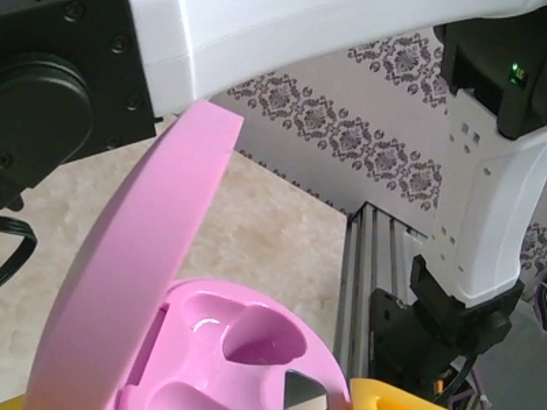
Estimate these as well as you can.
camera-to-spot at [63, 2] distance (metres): 0.15
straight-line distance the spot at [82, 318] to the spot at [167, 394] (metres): 0.02
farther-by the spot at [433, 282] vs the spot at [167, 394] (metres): 0.40
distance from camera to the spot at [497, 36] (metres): 0.28
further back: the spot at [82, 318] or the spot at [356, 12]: spot at [356, 12]
